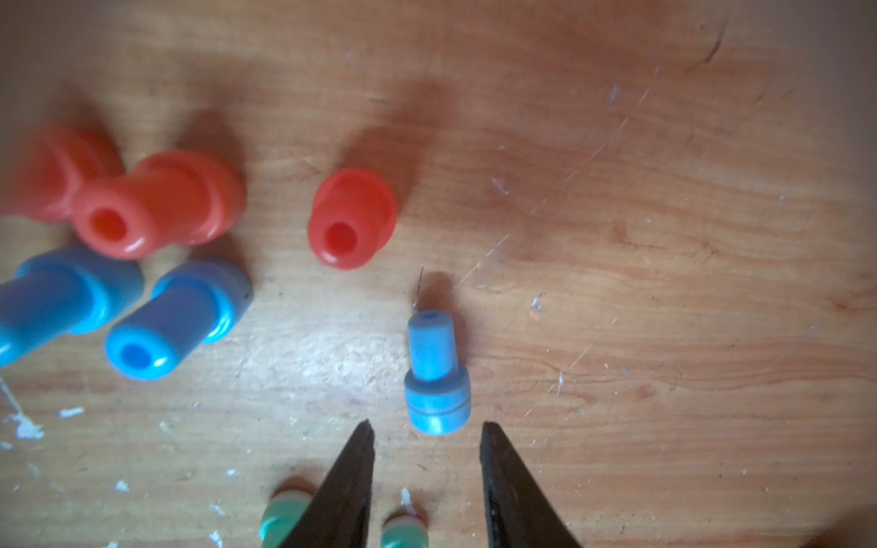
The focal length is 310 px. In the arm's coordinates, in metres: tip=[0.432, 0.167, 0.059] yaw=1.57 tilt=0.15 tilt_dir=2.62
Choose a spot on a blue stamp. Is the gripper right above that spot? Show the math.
Blue stamp: at (435, 374)
Going straight down, the gripper lands at: (427, 394)
Offset right in the image ≈ 0.003 m
Offset up in the image ≈ 0.005 m
Image right, in the arm's axes = (cos(yaw), sin(yaw)) = (cos(1.57), sin(1.57)) = (0.001, 1.000)
Image up, in the arm's axes = (-sin(yaw), cos(yaw)) = (-1.000, 0.001)
Move = offset right × image right + offset up × image up = 0.003 × (0.001, 1.000) + 0.005 × (-1.000, 0.001) = (-0.005, 0.003) m
Goal = tip + move = (0.432, 0.167) + (-0.005, 0.003) = (0.427, 0.170) m
Distance to move = √((-0.005)² + 0.003²) = 0.006 m
Lined up (within 0.02 m)? 0.006 < 0.02, so yes
